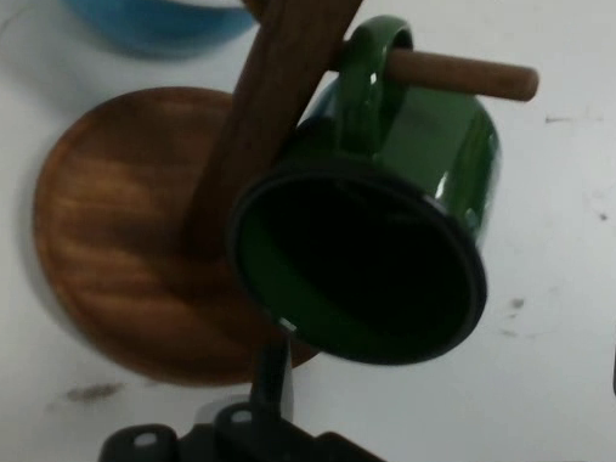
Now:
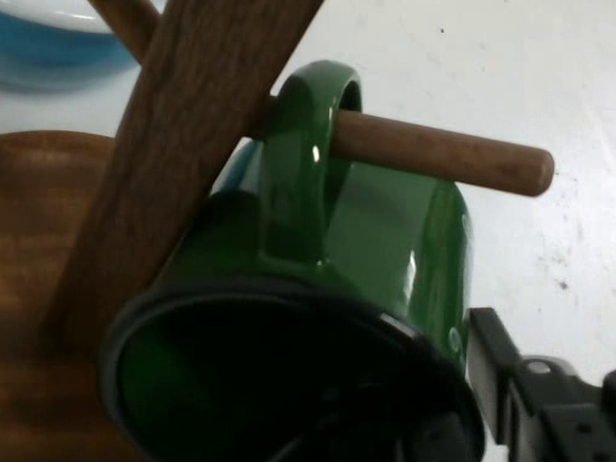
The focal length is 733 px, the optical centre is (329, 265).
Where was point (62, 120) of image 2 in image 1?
[185, 81]
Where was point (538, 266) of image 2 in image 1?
[580, 201]
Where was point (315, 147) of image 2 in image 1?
[373, 73]
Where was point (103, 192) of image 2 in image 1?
[231, 117]
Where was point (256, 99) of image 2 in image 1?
[334, 42]
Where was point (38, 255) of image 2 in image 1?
[173, 181]
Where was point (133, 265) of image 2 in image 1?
[248, 173]
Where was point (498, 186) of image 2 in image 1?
[502, 98]
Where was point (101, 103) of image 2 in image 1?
[213, 65]
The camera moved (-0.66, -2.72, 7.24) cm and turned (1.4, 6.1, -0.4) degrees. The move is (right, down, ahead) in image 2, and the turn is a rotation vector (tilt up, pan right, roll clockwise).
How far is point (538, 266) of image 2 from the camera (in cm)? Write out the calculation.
Match in image 1: (580, 201)
Lens distortion: small
Corrected for the turn = (580, 201) rotated by (-1.4, -6.1, 0.4) degrees = (496, 222)
Shift in y = 222 - 266 = -44 px
Pixels from centre = 222 - 265 = -43 px
Depth = (focal length * move down - pixels from centre * move ahead) / shift = (733 * (-2.72) - (-43) * 7.24) / (-44) = (-1993.76 - (-311.32)) / (-44) = -1682.44 / (-44) = 38.2 cm
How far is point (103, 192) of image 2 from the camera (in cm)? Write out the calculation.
Match in image 1: (231, 117)
Lens distortion: small
Corrected for the turn = (231, 117) rotated by (-1.4, -6.1, 0.4) degrees = (152, 132)
Shift in y = 132 - 192 = -60 px
Pixels from centre = 132 - 265 = -133 px
Depth = (focal length * move down - pixels from centre * move ahead) / shift = (733 * (-2.72) - (-133) * 7.24) / (-60) = (-1993.76 - (-962.92)) / (-60) = -1030.84 / (-60) = 17.2 cm
